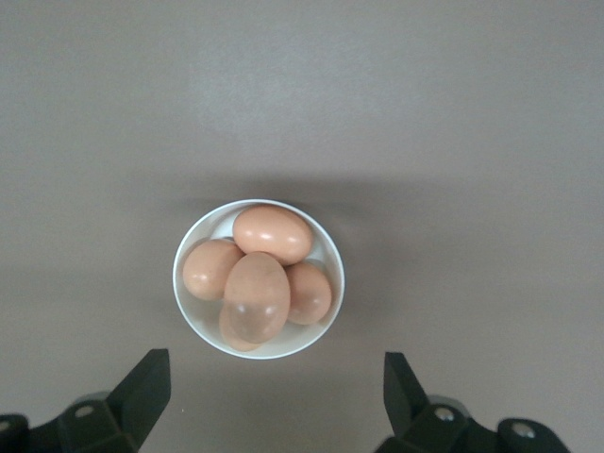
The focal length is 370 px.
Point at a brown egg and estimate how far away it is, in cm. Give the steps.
Location: (267, 228)
Edges: (235, 220), (312, 245)
Size in the image = sqrt((312 - 235)^2 + (245 - 220)^2) = 81 px
Physical size ≈ 5.6 cm
Depth = focal length * physical size / size in the image = 370 * 5.6 / 81 = 25.6 cm
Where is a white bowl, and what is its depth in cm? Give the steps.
Location: (214, 226)
Edges: (173, 279), (343, 279)
Size in the image = 343 - 173 = 170 px
Physical size ≈ 11.8 cm
Depth = focal length * physical size / size in the image = 370 * 11.8 / 170 = 25.7 cm
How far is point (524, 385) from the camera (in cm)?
31.7
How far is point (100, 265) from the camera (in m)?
0.297
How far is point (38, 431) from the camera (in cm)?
10.2
